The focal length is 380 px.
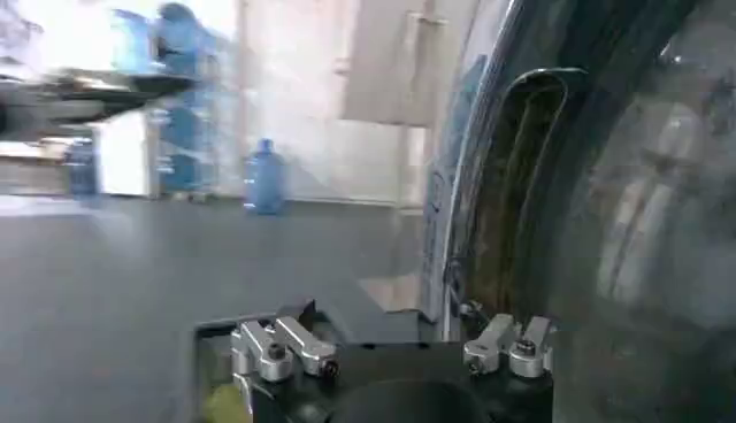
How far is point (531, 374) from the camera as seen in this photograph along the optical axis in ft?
0.427

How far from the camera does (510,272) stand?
246mm

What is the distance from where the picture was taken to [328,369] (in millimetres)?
128
